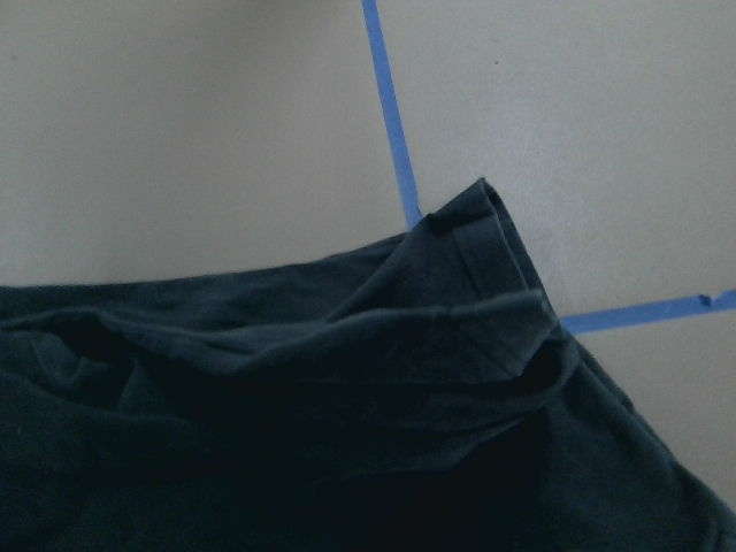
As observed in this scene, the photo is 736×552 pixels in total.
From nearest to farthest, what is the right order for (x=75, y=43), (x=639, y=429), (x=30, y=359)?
(x=639, y=429), (x=30, y=359), (x=75, y=43)

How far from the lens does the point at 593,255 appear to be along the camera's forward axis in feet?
0.868

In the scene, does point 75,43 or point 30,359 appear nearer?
point 30,359

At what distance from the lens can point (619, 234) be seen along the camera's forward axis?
270mm

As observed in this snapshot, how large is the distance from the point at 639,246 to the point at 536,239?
0.164 feet

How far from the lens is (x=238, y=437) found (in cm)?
23.0

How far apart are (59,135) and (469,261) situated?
26.9 cm

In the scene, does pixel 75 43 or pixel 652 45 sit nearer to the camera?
pixel 652 45

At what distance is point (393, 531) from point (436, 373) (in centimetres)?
6.7

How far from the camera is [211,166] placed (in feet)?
1.031

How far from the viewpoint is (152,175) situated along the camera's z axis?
1.031ft

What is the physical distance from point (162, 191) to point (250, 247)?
0.069 metres

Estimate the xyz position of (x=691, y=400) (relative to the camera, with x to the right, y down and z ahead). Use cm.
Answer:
(13.9, 5.5, 22.9)

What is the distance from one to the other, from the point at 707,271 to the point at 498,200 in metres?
0.105

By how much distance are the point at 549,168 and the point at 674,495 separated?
169 mm

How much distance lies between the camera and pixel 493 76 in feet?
1.083

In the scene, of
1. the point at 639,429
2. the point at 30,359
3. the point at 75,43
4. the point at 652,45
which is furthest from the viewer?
the point at 75,43

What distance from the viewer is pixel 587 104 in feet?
1.027

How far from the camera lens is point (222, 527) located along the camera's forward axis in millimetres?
224

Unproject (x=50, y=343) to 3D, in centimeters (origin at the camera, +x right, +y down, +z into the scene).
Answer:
(-15.1, 3.3, 25.1)

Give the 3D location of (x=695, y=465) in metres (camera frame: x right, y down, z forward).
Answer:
(0.134, 0.078, 0.217)

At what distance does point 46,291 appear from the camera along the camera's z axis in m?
0.279

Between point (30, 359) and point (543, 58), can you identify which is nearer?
point (30, 359)
